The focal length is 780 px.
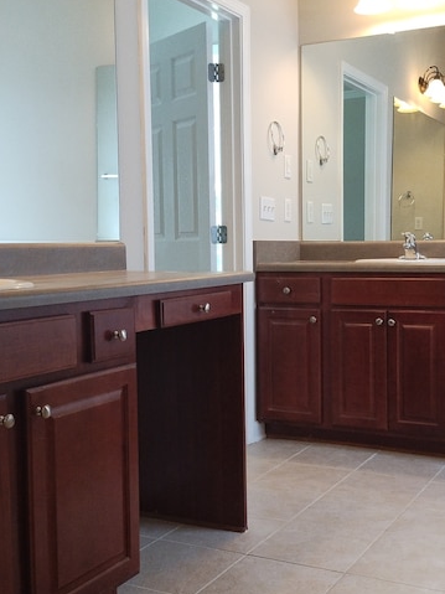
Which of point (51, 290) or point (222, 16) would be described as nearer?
point (51, 290)

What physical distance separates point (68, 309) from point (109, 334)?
0.15 meters

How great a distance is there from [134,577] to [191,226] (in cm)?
181

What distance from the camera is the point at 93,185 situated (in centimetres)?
254

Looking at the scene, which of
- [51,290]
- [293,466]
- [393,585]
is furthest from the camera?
[293,466]

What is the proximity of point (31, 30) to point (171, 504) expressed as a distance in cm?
154

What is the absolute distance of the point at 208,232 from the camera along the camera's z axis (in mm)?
3480

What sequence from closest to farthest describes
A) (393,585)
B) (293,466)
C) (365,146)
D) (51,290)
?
(51,290)
(393,585)
(293,466)
(365,146)

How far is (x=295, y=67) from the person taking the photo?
391 centimetres

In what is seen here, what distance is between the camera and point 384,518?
2.51 meters

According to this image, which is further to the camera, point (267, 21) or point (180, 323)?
point (267, 21)

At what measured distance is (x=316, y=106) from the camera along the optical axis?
3886mm

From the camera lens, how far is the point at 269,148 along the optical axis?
12.0 ft

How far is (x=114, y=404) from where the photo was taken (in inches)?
70.4

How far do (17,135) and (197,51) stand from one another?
4.62 feet

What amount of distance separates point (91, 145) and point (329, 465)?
5.18ft

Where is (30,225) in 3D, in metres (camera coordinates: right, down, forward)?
(-0.56, -0.21, 2.31)

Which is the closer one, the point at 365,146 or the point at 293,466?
the point at 293,466

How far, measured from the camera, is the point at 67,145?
245 centimetres

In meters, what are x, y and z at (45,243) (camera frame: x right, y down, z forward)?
(-0.53, -0.16, 2.35)

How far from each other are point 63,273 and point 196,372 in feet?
1.67

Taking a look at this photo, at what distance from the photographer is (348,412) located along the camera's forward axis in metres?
3.38

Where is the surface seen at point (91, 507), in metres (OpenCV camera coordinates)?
(-0.29, 0.46, 1.72)
